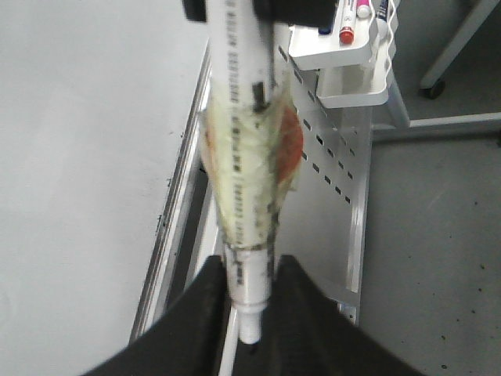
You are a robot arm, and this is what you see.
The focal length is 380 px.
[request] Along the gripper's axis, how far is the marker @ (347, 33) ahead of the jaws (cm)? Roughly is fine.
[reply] Around 33 centimetres forward.
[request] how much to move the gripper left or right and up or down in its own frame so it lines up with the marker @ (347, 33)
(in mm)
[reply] It's 106 millimetres to the right and 66 millimetres up in the gripper's frame.
